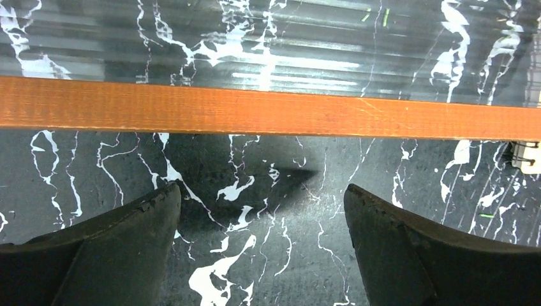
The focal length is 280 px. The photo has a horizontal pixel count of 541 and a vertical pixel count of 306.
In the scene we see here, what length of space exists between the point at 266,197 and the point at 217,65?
0.258 feet

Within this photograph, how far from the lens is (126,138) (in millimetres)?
140

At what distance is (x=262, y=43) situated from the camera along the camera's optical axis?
0.143 metres

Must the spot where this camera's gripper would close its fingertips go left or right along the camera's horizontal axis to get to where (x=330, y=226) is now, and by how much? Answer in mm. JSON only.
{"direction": "right", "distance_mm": 44}

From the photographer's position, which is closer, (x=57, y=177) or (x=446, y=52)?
(x=57, y=177)

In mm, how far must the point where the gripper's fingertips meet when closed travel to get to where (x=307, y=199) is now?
36

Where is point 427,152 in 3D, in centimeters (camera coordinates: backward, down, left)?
(-18.1, -0.2, -10.7)

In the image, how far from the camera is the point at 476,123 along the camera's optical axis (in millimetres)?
155

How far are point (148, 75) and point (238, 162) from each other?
64 mm

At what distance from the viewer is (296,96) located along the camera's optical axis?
0.432 ft

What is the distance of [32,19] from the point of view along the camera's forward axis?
0.394 feet

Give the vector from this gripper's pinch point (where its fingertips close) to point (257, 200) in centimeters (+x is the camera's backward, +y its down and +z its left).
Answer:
(-1.3, 0.9, 0.2)

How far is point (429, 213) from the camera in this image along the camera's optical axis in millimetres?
193

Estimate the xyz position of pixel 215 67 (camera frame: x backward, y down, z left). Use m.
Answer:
(-0.140, -0.045, 0.026)

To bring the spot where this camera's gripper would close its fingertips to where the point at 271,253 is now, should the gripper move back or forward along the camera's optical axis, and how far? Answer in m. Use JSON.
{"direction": "forward", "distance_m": 0.023}

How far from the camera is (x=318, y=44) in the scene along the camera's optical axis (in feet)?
0.489

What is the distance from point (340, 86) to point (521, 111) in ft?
0.362

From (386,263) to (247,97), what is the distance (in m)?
0.088

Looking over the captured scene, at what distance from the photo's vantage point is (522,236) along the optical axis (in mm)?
219

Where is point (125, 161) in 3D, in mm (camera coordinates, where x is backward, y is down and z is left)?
(-142, 3, 72)

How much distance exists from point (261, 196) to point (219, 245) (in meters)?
0.039

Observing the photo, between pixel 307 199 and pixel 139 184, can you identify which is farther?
pixel 307 199

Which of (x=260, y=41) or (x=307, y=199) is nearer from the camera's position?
(x=260, y=41)

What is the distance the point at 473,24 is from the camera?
0.167 metres

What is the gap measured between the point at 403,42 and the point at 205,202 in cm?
14.7
